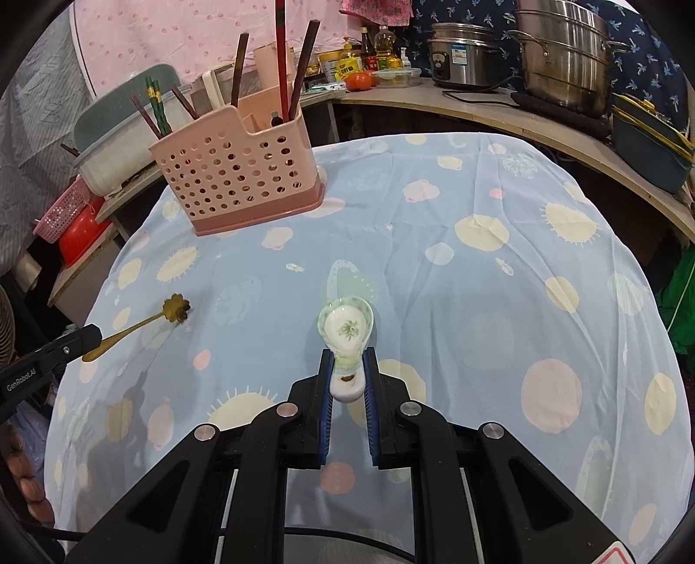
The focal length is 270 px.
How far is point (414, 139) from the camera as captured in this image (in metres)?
0.36

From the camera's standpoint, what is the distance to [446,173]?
292mm

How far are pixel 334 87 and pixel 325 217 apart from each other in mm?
795

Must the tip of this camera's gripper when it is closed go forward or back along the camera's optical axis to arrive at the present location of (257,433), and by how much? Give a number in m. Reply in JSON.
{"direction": "back", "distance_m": 0.063}

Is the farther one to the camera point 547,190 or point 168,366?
point 547,190

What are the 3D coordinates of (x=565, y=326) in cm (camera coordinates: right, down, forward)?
(15.2, 2.5, 14.3)

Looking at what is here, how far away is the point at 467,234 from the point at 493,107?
1.781 ft

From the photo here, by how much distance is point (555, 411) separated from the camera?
0.11 metres

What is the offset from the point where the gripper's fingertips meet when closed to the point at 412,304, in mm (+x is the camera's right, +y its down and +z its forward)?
(43, -27, 58)

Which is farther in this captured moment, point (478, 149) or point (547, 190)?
point (478, 149)

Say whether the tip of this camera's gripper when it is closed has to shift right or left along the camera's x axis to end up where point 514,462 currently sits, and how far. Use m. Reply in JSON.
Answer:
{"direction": "right", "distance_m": 0.044}

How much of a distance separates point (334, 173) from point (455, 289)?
0.24 meters

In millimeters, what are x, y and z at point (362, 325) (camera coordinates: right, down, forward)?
(7, 19, 150)

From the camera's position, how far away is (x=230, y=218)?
0.30 meters

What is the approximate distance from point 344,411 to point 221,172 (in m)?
0.27

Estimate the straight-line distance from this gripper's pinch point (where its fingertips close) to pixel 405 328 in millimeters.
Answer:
61

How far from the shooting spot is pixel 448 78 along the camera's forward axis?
2.084 feet

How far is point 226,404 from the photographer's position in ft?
0.53

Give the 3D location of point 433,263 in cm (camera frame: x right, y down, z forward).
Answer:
(6.7, -2.3, 20.7)

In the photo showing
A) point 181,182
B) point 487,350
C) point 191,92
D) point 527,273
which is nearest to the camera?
point 487,350

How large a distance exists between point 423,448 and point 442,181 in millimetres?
292

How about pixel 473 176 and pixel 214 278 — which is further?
pixel 473 176

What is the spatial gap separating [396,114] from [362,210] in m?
0.66

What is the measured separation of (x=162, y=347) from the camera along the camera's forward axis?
0.20 meters

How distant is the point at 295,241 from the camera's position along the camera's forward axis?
26.0 cm

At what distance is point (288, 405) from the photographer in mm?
79

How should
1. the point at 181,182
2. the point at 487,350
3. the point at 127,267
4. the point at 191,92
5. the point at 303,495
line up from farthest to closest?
the point at 191,92 > the point at 127,267 > the point at 181,182 > the point at 487,350 > the point at 303,495
